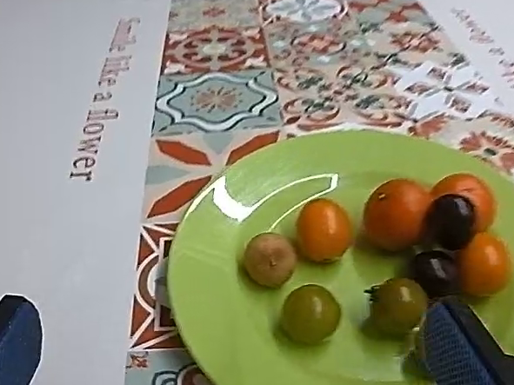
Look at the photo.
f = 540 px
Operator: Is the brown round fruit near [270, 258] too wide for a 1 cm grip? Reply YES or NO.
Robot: YES
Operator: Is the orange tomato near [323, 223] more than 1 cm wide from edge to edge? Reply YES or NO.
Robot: YES
